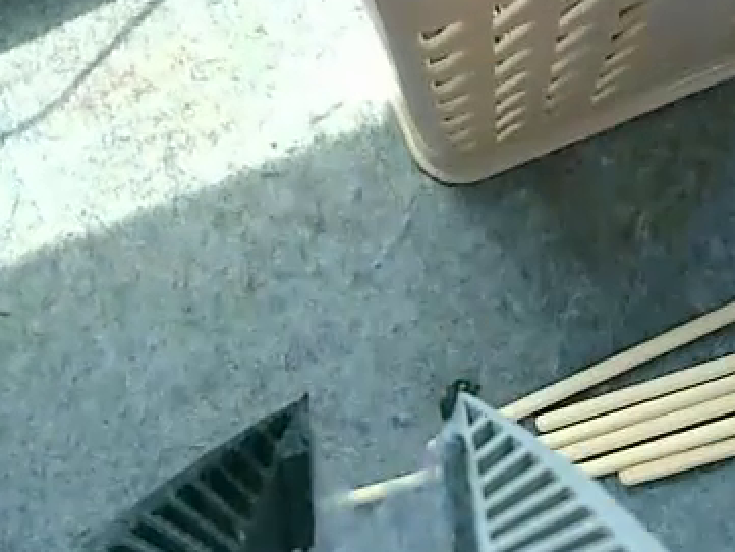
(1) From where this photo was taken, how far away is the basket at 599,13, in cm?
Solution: That's 21.0 centimetres.
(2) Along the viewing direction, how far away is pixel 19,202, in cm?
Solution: Approximately 34.3 centimetres.
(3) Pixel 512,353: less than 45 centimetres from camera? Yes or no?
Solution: Yes.
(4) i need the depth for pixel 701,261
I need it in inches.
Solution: 11.9 inches.
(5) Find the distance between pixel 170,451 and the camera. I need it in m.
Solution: It's roughly 0.320 metres from the lens.
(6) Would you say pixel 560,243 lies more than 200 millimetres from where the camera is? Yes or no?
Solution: Yes.
